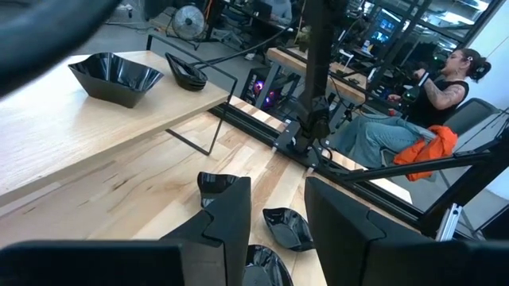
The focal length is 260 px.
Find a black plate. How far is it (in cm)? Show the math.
Location: (287, 223)
Edge pixels: (282, 208), (294, 250)
Size in the image = √((294 - 282)² + (250 - 208)²) = 44 px
True size ≈ 7.5 cm
Depth = focal length × true size / size in the image = 260 × 7.5 / 44 = 44.3 cm
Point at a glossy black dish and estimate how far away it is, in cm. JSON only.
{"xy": [121, 90], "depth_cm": 30.6}
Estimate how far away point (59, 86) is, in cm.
30.8
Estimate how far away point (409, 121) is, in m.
2.011
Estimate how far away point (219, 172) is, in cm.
53.0
